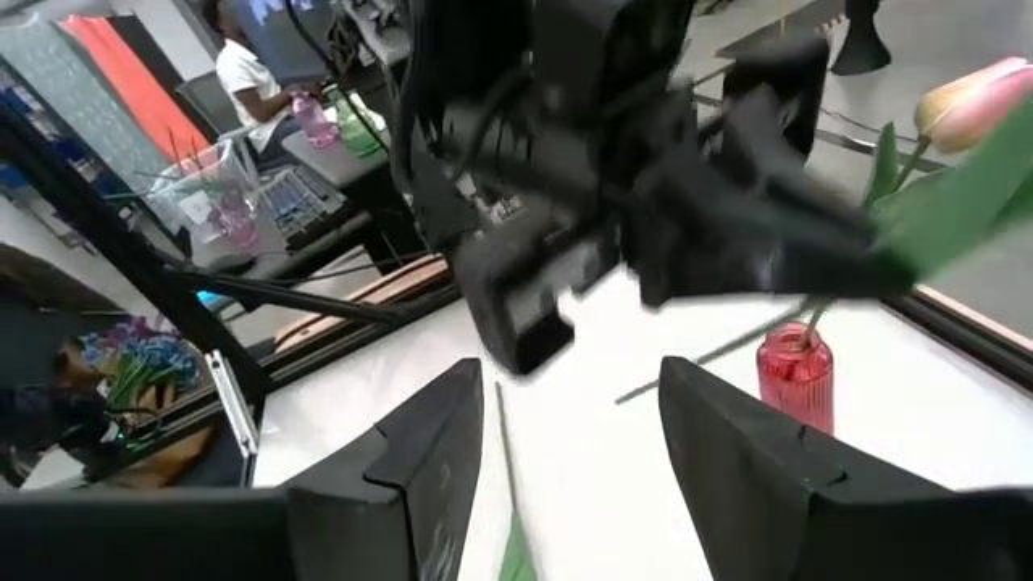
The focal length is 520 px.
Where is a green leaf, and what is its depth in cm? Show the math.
Location: (888, 163)
Edges: (877, 200), (894, 129)
Span in pixels = √((894 − 877)² + (200 − 129)²) = 73 px
Actual span ≈ 3.7 cm
Depth = focal length × actual span ÷ span in pixels = 520 × 3.7 ÷ 73 = 26.4 cm
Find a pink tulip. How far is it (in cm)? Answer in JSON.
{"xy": [962, 107], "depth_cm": 22.6}
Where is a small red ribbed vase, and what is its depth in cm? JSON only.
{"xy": [794, 363], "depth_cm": 37.1}
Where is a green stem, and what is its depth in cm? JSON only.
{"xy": [924, 139], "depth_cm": 24.2}
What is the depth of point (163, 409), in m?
0.84
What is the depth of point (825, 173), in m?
2.21
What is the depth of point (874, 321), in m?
0.52
